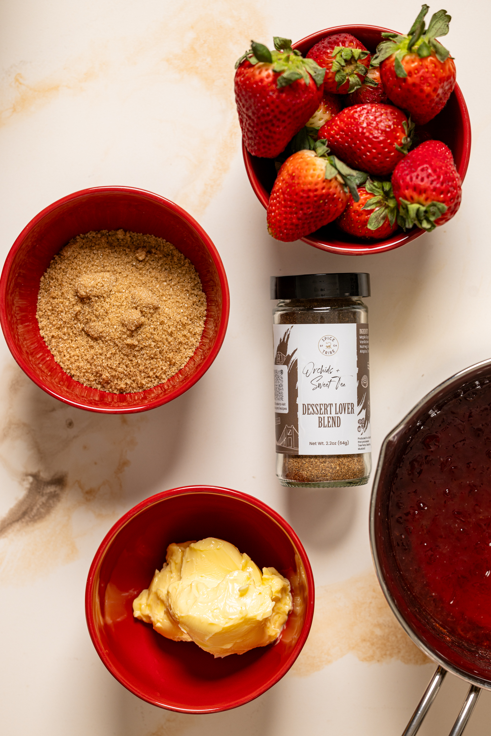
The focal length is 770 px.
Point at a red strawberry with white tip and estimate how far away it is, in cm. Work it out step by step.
Pixel: (274, 96)
Edges: (263, 156), (286, 40)
Size in pixels = √((286 - 263)² + (156 - 40)²) = 118 px
Real size ≈ 5.5 cm
Distance = focal length × real size / size in pixels = 770 × 5.5 / 118 = 35.9 cm
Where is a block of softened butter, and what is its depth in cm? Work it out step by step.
Pixel: (216, 598)
Edges: (142, 591), (290, 610)
Size in pixels = √((290 - 142)² + (610 - 591)²) = 149 px
Real size ≈ 7.7 cm
Distance = focal length × real size / size in pixels = 770 × 7.7 / 149 = 39.8 cm
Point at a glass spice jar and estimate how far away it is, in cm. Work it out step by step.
Pixel: (321, 379)
Edges: (319, 274), (324, 486)
Size in pixels = √((324 - 319)² + (486 - 274)²) = 212 px
Real size ≈ 10.7 cm
Distance = focal length × real size / size in pixels = 770 × 10.7 / 212 = 38.9 cm
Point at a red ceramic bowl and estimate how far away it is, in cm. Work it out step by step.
Pixel: (436, 127)
Edges: (302, 238), (456, 85)
Size in pixels = √((456 - 302)² + (238 - 85)²) = 217 px
Real size ≈ 10.9 cm
Distance = focal length × real size / size in pixels = 770 × 10.9 / 217 = 38.7 cm
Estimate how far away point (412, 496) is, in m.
0.394
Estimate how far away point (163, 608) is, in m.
0.405
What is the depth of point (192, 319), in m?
0.410
